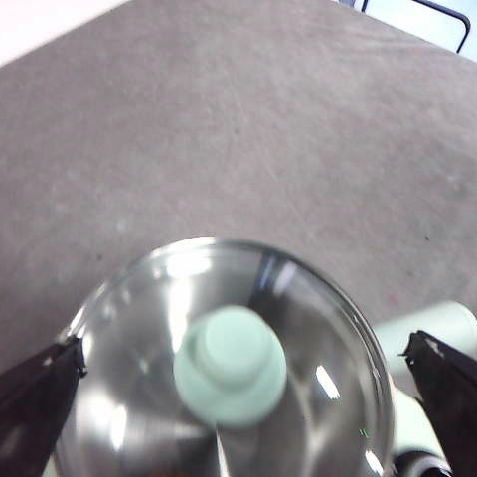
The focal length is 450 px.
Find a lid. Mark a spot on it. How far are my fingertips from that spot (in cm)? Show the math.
Where the fingertips would meet: at (250, 347), depth: about 12.3 cm
Lid: at (221, 369), depth: about 18.1 cm
Ahead = object depth - fingertip depth = 18.1 - 12.3 = 5.8 cm
Right of the fingertips: about -1.1 cm
Down from the fingertips: about 2.2 cm
Distance = sqrt(ahead^2 + right^2 + down^2) = sqrt(5.8^2 + (-1.1)^2 + 2.2^2) = 6.3 cm
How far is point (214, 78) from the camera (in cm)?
59.6
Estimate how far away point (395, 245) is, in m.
0.460
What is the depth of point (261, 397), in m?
0.190
